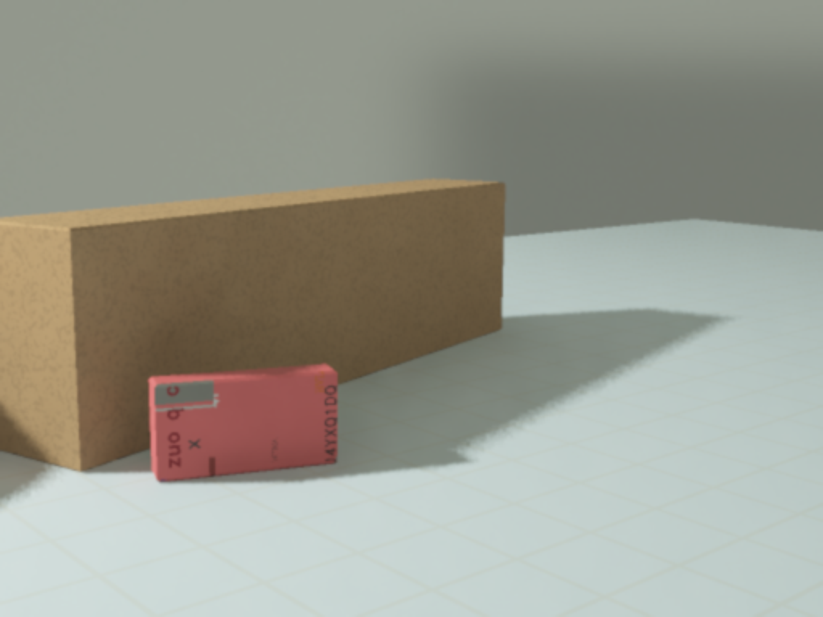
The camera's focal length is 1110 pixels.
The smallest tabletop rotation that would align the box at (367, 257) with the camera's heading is 33°.
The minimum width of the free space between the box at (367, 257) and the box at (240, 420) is 16 mm.
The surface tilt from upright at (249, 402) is 0°.
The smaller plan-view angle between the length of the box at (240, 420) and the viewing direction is 69°.
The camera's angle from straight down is 80°.
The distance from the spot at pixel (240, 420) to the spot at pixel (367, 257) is 124 mm.
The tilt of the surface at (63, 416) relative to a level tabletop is 90°.
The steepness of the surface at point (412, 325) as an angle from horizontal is 90°.
